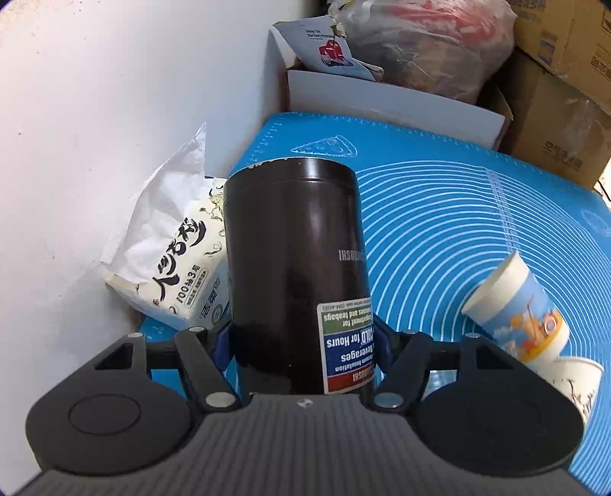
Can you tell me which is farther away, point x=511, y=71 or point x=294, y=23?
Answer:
point x=511, y=71
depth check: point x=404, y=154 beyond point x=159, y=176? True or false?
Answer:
true
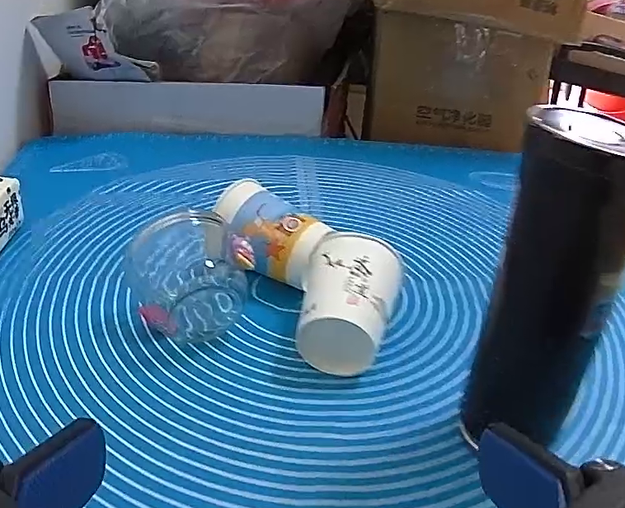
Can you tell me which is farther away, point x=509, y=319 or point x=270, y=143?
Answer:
point x=270, y=143
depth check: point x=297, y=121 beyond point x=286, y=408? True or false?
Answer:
true
